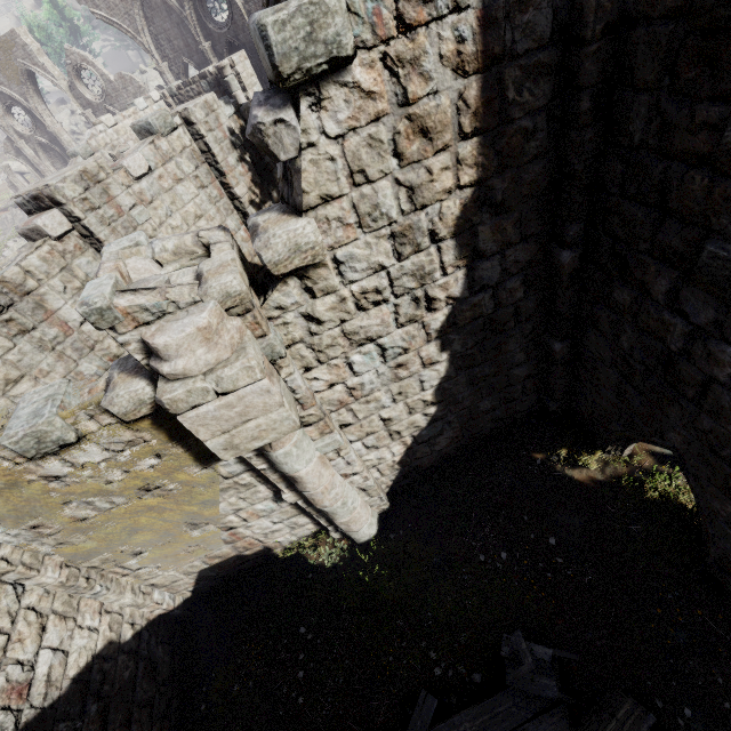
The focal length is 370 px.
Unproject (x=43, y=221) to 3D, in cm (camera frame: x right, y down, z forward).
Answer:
(-583, -262, 663)

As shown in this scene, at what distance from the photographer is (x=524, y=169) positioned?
4.02m

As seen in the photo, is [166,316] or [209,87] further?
[209,87]

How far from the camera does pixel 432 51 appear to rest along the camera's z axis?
3.08m

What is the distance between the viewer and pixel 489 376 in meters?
6.19

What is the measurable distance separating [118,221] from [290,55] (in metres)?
6.60

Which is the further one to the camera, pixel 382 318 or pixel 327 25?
pixel 382 318

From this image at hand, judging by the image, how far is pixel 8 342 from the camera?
628 centimetres

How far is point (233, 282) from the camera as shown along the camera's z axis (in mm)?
3459

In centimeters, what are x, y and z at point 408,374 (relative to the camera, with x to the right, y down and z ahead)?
(65, 13, 552)

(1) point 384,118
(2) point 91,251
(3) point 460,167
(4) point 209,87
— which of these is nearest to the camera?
(1) point 384,118

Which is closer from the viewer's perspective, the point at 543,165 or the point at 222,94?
the point at 543,165

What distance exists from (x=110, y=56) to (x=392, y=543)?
308 feet

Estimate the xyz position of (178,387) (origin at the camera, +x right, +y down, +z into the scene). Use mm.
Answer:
(-1771, 211, 3467)

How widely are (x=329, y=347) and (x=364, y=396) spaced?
1166 mm

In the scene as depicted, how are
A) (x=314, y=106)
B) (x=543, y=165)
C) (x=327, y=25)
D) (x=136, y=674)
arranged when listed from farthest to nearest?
1. (x=136, y=674)
2. (x=543, y=165)
3. (x=314, y=106)
4. (x=327, y=25)

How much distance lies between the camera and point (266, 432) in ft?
13.7

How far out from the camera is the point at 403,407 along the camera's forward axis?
599 centimetres

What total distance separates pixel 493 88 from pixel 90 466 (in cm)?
635

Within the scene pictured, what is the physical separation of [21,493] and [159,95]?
71.9 ft

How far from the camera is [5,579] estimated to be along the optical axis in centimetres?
532

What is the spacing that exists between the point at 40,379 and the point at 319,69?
7264 mm

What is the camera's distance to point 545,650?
510 centimetres
